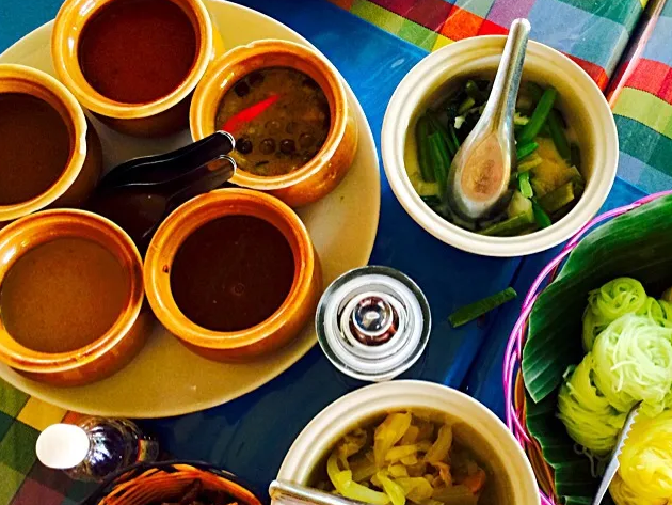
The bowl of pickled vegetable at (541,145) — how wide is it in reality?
14.7 centimeters

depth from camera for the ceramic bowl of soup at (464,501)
63.3 centimeters

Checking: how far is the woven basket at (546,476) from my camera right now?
64.3 centimeters

